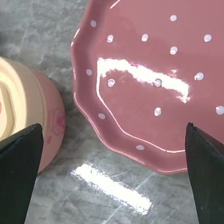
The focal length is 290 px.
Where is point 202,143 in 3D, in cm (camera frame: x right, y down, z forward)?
(3.6, 1.2, 11.6)

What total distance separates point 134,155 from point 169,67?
0.263 feet

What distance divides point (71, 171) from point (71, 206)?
1.27 inches

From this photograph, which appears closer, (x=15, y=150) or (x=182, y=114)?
(x=15, y=150)

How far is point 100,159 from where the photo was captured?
27.2 cm

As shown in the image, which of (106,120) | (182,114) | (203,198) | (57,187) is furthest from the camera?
(57,187)

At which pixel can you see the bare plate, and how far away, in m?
(190, 46), 0.239 m

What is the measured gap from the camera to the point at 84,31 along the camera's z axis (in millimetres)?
269

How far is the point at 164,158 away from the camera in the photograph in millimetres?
233

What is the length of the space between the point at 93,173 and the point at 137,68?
10.5 centimetres

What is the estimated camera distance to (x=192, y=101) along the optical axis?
234 mm

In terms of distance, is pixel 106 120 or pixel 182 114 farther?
pixel 106 120

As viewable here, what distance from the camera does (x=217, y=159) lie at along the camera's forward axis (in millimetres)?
97

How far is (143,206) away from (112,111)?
8.6 cm

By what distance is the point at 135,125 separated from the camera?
0.824 feet

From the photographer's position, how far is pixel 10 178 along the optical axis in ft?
0.368

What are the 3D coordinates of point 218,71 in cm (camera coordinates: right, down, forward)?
(8.6, -3.3, 22.8)

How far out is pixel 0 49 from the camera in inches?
13.27
